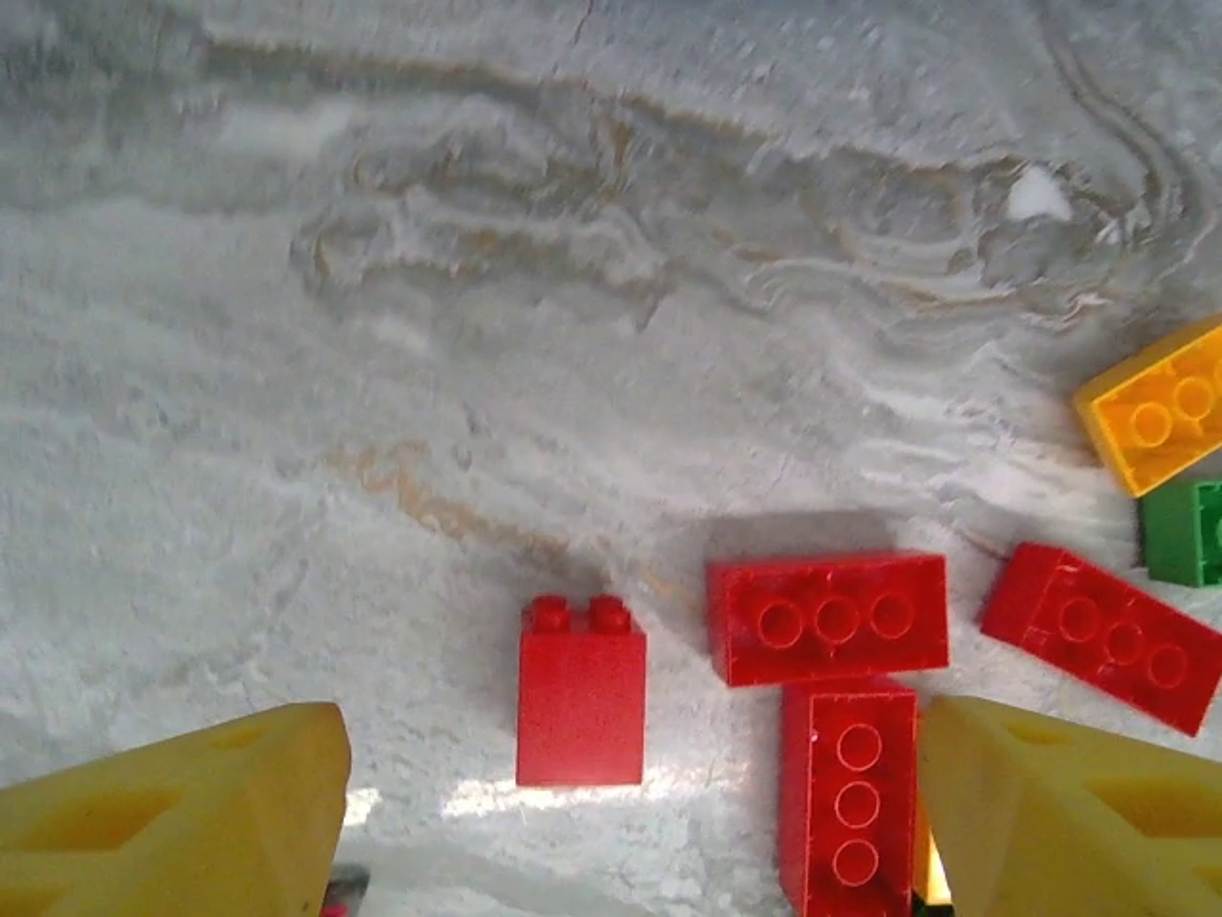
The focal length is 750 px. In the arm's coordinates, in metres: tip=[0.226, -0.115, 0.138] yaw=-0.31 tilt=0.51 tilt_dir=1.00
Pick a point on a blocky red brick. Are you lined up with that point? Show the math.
Blocky red brick: at (581, 688)
Spot straight below the gripper: (574, 611)
Gap right in the picture ~ 0.001 m
Gap up in the picture ~ -0.017 m
Picture right, in the arm's axes = (cos(yaw), sin(yaw)) = (cos(-0.31), sin(-0.31)) = (0.952, -0.305)
Picture up, in the arm's axes = (-sin(yaw), cos(yaw)) = (0.305, 0.952)
Move = gap right * picture right + gap up * picture up = 0.001 * (0.952, -0.305) + (-0.017) * (0.305, 0.952) = (-0.004, -0.016) m
Target = tip + move = (0.226, -0.115) + (-0.004, -0.016) = (0.222, -0.131) m
Distance to move = sqrt((-0.004)**2 + (-0.016)**2) = 0.016 m
Lined up (within 0.02 m)? 0.016 < 0.02, so yes
